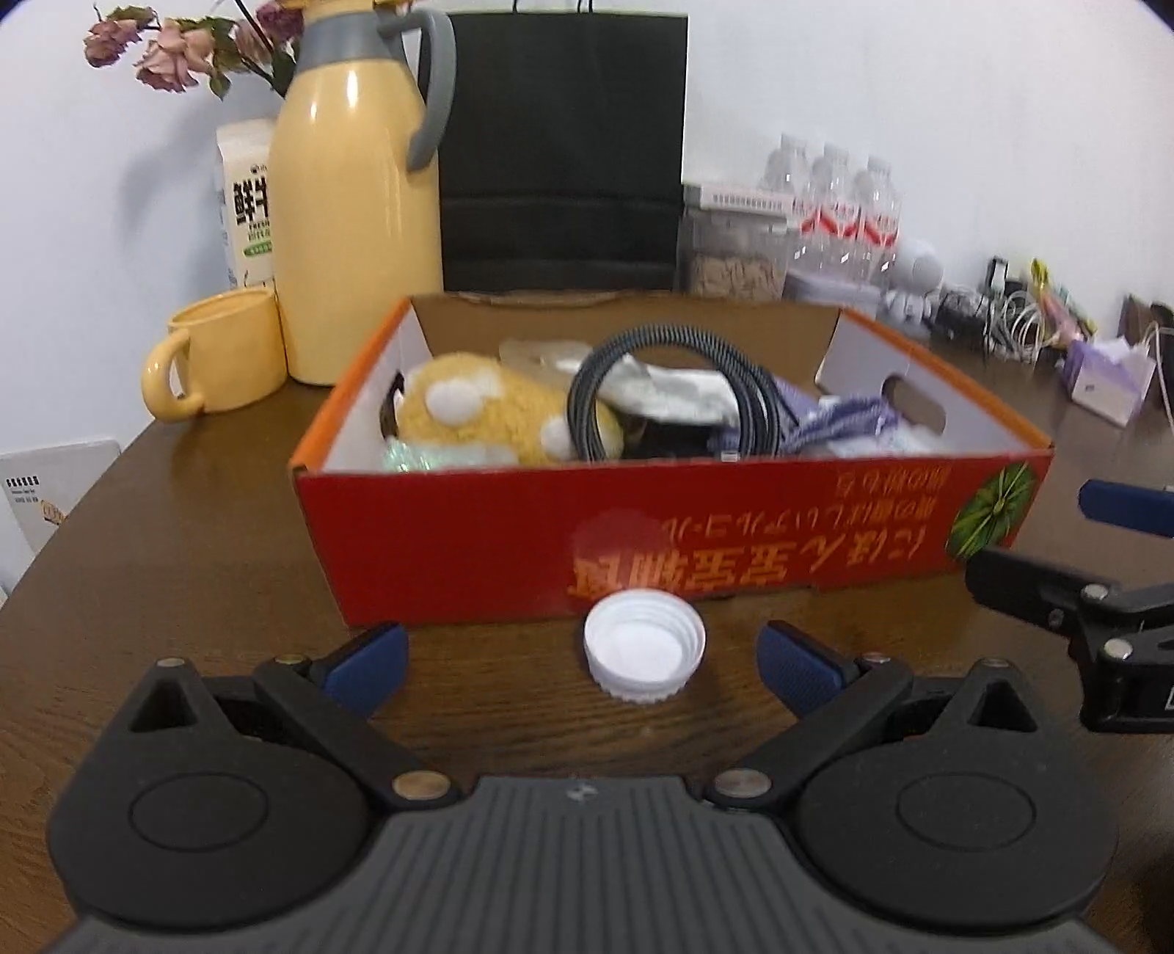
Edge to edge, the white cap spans 4cm.
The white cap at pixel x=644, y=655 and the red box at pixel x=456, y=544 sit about 7cm from each other.
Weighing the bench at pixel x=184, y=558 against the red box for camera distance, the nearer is the red box.
